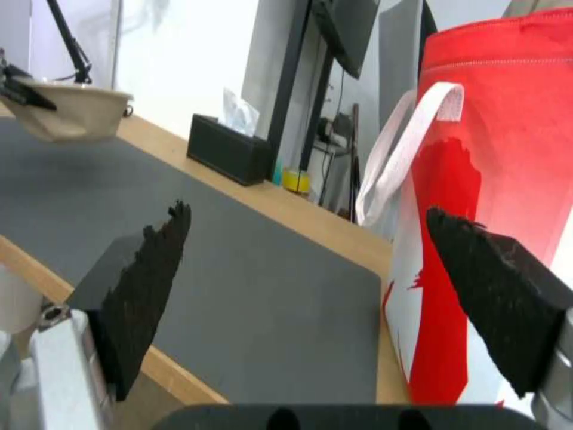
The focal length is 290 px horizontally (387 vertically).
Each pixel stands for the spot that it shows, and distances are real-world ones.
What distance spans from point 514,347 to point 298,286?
40.2cm

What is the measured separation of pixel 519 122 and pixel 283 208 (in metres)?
0.58

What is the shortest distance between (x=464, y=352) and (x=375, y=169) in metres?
0.15

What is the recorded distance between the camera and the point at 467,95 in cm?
24.0

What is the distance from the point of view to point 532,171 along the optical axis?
208 mm

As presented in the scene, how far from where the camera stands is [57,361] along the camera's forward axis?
6.3 centimetres

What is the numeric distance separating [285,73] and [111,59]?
65.8 cm

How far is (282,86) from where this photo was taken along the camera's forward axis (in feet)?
3.44

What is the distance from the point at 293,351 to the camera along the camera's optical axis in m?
0.37

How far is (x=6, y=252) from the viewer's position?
1.114ft

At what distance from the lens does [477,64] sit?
23.0cm

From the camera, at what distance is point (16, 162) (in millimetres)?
484

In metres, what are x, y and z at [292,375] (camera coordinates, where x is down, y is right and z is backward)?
(0.143, 0.004, -0.338)

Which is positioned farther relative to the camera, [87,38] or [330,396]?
[87,38]

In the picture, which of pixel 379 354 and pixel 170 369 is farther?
pixel 379 354

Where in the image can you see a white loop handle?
(396, 158)

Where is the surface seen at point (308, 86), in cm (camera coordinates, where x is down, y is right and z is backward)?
(-45.3, 9.3, -137.3)
